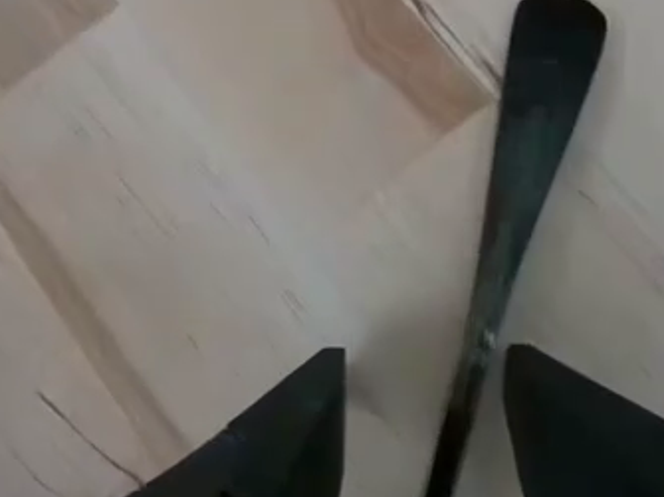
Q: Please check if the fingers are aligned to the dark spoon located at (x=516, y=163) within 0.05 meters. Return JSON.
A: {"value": true}
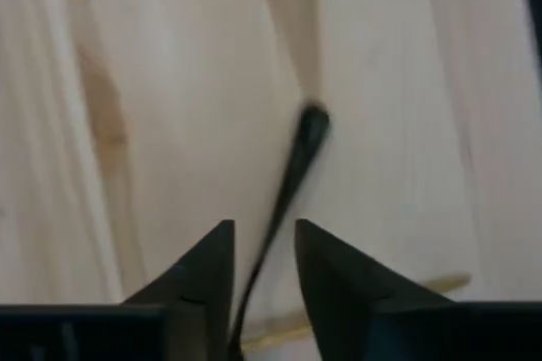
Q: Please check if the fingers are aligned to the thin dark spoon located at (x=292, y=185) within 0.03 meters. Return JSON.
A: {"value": true}
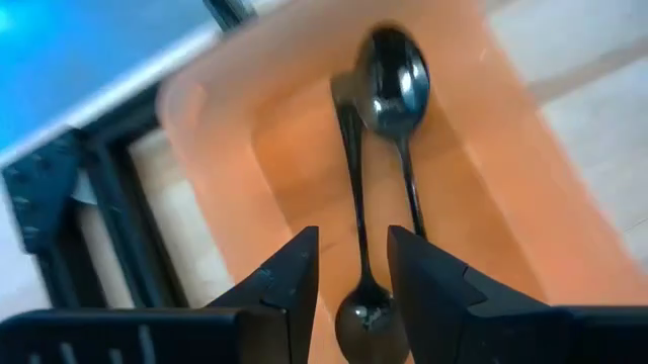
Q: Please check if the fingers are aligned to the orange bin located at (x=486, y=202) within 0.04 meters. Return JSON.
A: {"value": false}
